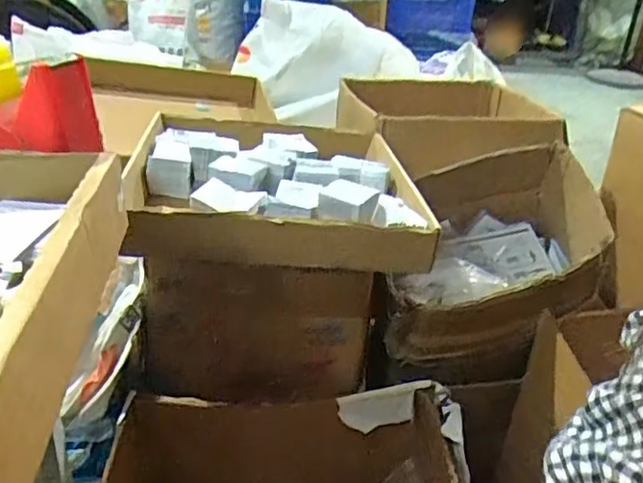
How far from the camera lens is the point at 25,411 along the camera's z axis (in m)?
0.235

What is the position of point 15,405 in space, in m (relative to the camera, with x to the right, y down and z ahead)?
(-0.114, 0.061, 0.228)

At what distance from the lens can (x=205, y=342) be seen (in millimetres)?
821

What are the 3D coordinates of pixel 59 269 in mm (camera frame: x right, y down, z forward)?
(-122, 13, 285)

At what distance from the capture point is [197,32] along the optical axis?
2564 millimetres

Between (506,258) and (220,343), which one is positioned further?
(506,258)

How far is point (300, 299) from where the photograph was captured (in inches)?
32.41

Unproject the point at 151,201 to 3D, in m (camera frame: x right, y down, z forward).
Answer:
(-0.225, -0.053, 0.810)

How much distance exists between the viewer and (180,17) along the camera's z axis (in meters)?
2.454

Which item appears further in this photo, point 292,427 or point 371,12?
point 371,12

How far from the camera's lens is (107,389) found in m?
0.775

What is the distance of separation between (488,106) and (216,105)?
570mm

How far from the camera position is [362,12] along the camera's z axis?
2.508 metres

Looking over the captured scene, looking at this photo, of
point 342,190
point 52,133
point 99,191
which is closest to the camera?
point 99,191

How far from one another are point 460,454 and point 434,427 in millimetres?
117

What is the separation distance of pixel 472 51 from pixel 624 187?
0.583 metres

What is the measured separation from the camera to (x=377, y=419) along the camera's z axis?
85.2 centimetres

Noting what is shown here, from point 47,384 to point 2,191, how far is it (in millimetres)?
200

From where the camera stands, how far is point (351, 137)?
3.300 ft

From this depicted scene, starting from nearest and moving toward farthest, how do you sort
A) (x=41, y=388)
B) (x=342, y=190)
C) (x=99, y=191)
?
1. (x=41, y=388)
2. (x=99, y=191)
3. (x=342, y=190)

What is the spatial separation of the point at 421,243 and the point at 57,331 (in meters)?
0.485

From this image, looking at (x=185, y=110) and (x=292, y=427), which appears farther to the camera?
(x=185, y=110)

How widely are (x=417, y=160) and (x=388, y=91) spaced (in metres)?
0.149
